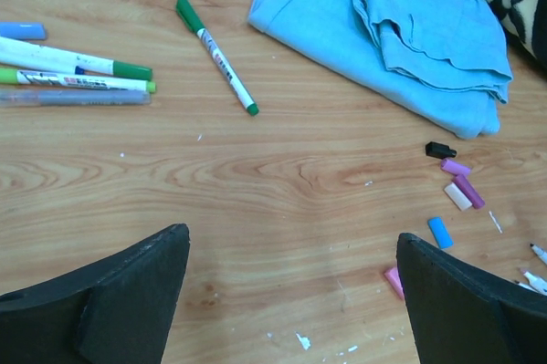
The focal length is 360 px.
The green cap seen at [189, 16]: left or right of the hand?
left
Horizontally speaking, is the purple cap seen at [461, 181] right of the tool tip?
yes
If we only count the gripper's forward direction, how far is the purple cap seen at [461, 181] from the fingertips, in m? A rough figure will do.
0.18
